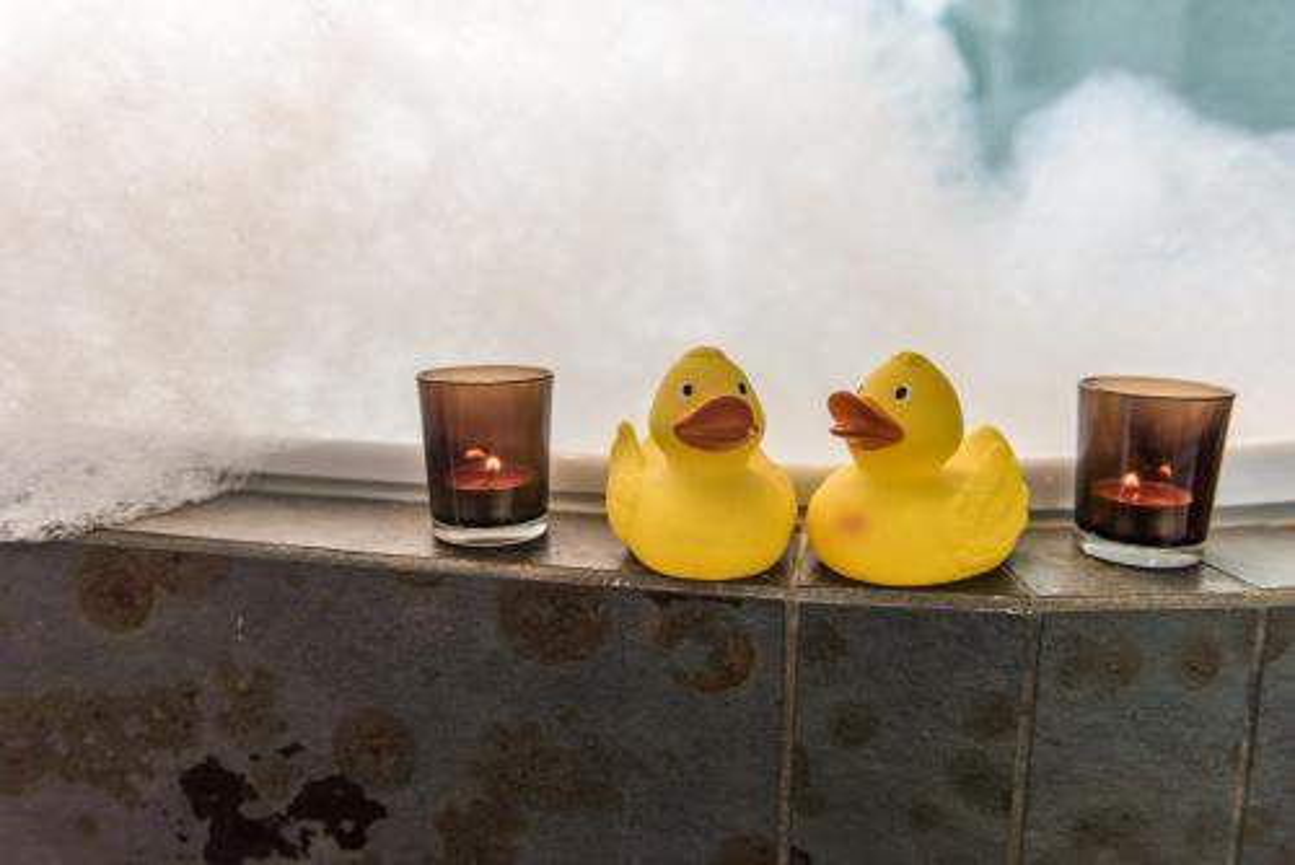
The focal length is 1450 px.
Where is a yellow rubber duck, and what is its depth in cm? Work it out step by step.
Location: (915, 485)
Edge pixels: (884, 366), (941, 581)
Apparent size = √((941 - 884)² + (581 - 366)²) = 222 px
True size ≈ 9.1 cm
Depth = focal length · true size / apparent size = 1450 · 9.1 / 222 = 59.4 cm
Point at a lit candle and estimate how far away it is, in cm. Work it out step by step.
Location: (1148, 467)
Edge pixels: (1135, 563), (1159, 379)
Apparent size = √((1159 - 1135)² + (563 - 379)²) = 186 px
True size ≈ 8.0 cm
Depth = focal length · true size / apparent size = 1450 · 8.0 / 186 = 62.4 cm
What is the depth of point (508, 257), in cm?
74.3
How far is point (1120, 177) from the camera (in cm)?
75.5
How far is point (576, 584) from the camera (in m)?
0.608
